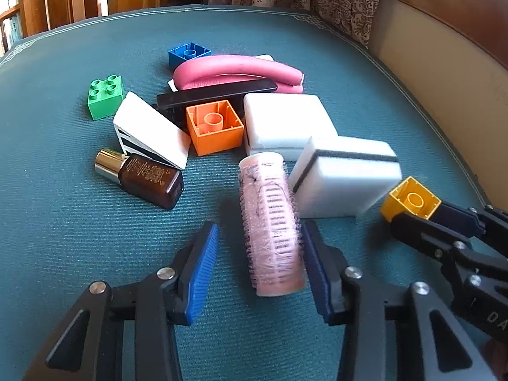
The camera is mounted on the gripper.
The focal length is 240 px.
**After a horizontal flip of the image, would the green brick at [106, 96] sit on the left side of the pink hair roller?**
no

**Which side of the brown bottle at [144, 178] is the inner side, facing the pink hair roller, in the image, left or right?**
right

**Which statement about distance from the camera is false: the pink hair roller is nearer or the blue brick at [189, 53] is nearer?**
the blue brick is nearer

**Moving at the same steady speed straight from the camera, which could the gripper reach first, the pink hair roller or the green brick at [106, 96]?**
the pink hair roller

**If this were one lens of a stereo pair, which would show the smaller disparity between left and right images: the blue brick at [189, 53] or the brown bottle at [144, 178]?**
the blue brick

